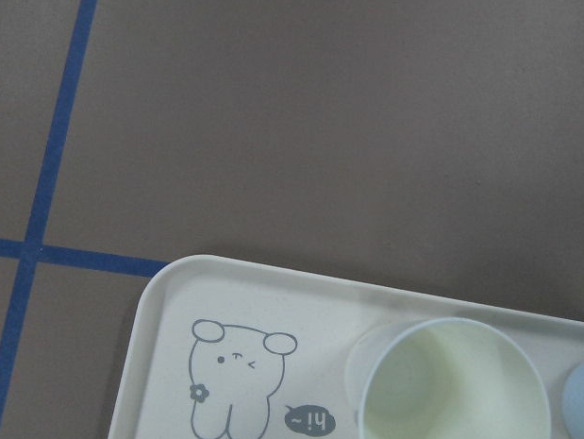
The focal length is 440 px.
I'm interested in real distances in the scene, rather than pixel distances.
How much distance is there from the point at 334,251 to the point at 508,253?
4.21 inches

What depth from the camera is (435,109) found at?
278mm

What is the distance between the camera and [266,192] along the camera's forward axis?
0.26 metres

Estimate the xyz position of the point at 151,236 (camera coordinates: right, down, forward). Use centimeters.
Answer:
(-8.1, 1.0, 25.3)

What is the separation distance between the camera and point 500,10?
292 mm

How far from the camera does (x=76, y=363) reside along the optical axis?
24.0cm

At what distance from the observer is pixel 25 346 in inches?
9.41

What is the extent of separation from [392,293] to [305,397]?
0.08 meters

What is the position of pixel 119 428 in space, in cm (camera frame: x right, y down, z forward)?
(-9.2, 11.1, 23.3)

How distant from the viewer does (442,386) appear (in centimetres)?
24.2

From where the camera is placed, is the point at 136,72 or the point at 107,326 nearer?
the point at 107,326

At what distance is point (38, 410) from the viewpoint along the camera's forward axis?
235mm

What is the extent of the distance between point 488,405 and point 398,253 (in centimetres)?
9.2

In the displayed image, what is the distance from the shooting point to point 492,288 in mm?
263

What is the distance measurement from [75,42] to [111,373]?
0.644 ft

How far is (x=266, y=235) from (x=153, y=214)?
67 mm

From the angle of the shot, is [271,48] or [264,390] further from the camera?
[271,48]

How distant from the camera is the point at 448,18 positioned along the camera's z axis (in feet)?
0.95

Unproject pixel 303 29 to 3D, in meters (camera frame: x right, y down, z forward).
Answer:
(0.007, -0.121, 0.279)

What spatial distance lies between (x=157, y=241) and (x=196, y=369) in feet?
0.25

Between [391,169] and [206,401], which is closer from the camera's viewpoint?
[206,401]
